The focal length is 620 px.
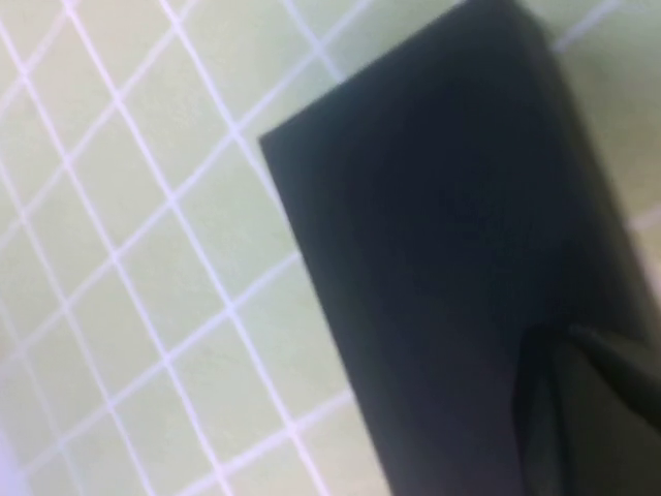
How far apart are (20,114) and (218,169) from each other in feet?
0.379

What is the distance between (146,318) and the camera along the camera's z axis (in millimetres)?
251

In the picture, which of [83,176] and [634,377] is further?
[83,176]

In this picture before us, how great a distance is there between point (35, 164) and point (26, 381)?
0.332 ft

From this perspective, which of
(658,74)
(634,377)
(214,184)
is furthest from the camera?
(214,184)

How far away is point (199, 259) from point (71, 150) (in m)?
0.082

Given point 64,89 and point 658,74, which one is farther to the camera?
point 64,89

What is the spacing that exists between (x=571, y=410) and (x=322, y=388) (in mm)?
128

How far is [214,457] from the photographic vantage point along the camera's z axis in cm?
23.7

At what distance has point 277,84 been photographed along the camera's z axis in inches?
8.34

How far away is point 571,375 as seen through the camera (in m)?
0.097

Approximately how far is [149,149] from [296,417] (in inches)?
4.60

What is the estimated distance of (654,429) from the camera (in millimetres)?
85

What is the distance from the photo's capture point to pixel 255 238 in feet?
0.722

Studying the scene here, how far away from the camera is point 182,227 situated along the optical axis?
0.238 metres

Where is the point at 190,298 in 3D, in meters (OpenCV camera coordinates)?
(-0.052, 0.014, 0.238)

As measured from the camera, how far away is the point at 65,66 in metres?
0.263

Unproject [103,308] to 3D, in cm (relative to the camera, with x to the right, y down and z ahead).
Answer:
(-9.4, 2.0, 26.4)

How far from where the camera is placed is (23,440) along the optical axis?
30.1 cm

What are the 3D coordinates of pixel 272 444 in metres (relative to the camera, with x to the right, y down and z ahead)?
(-0.020, 0.065, 0.222)

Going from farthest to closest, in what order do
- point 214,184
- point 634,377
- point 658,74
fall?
point 214,184 > point 658,74 > point 634,377

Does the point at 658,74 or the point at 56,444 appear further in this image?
the point at 56,444
